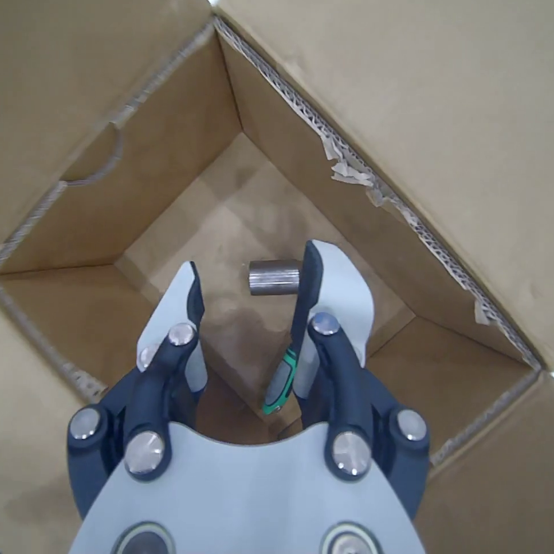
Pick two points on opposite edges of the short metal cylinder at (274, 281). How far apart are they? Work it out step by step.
True size ≈ 3.7 cm
Endpoints: (274, 260), (275, 295)
Apparent size = √((275 − 274)² + (295 − 260)²) = 35 px
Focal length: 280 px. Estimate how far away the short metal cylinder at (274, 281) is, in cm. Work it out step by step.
Depth = focal length × true size / apparent size = 280 × 3.7 / 35 = 29.6 cm
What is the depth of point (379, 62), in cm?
14.4
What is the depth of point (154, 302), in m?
0.33
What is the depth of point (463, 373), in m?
0.20
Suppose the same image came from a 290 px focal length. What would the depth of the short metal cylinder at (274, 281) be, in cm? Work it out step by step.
Depth = focal length × true size / apparent size = 290 × 3.7 / 35 = 30.7 cm
